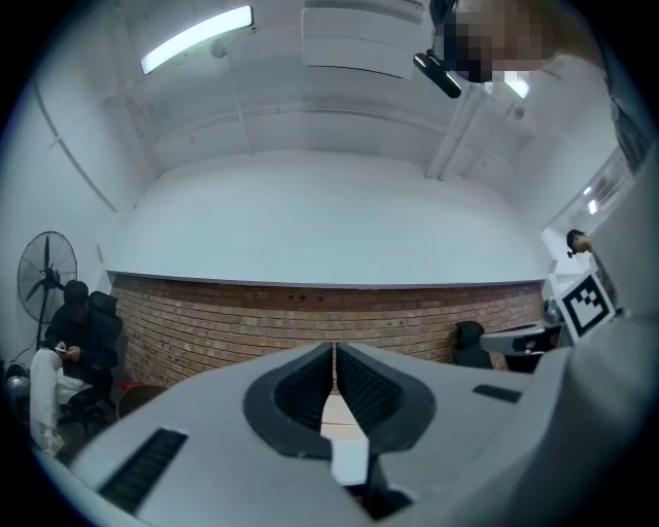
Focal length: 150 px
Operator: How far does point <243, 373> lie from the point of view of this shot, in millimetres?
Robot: Roughly 59 millimetres
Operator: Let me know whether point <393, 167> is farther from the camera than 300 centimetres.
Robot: Nope
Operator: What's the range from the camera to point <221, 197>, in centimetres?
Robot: Roughly 119.2 centimetres
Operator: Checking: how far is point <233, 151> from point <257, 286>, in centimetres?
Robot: Roughly 183.3 centimetres
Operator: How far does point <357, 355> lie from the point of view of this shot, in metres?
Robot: Roughly 0.085 metres
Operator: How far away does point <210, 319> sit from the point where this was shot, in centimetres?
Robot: Roughly 85.8 centimetres
